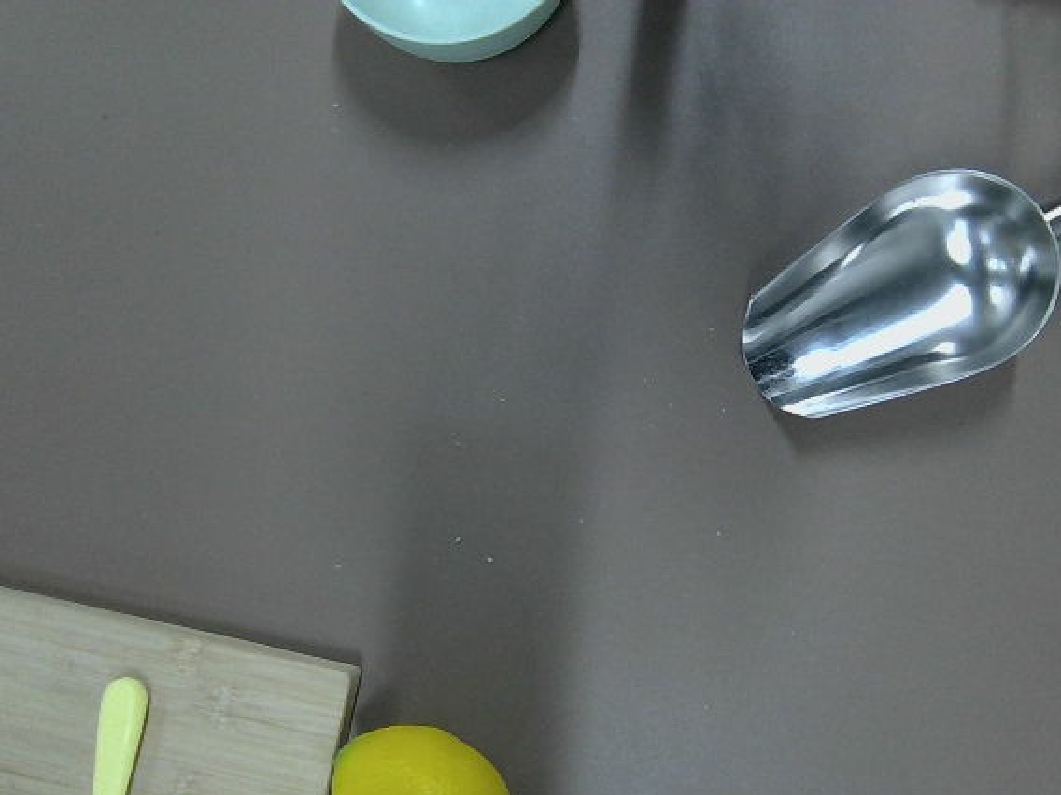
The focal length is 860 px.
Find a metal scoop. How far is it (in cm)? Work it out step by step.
Location: (931, 288)
Opposite edges: (944, 170), (1006, 357)
Size in pixels = sqrt((1006 - 944)**2 + (357 - 170)**2) = 197 px
Actual size ~ 9.3 cm
Depth = focal length * actual size / size in pixels = 860 * 9.3 / 197 = 40.6 cm
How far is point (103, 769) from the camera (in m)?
0.424
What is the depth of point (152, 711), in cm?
43.0
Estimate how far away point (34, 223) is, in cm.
47.4
